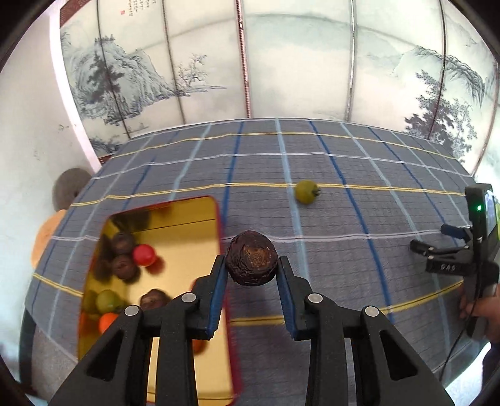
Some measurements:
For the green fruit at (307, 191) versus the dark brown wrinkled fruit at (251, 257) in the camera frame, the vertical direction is up.
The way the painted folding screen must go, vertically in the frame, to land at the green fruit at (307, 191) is down.
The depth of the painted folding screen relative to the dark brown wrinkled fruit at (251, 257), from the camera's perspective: farther.
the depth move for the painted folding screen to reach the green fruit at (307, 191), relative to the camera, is closer
